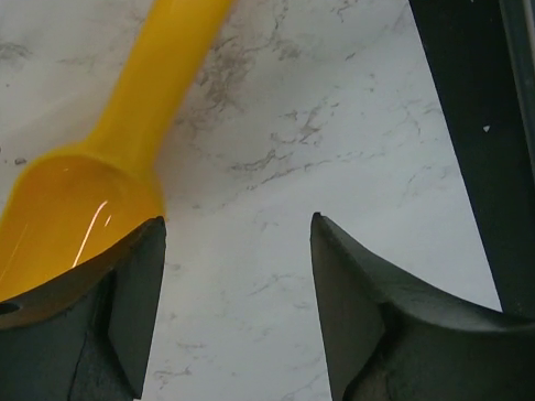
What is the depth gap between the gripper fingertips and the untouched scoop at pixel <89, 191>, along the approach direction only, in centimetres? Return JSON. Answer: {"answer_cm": 2.8}
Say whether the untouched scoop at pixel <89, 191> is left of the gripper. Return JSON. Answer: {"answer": true}
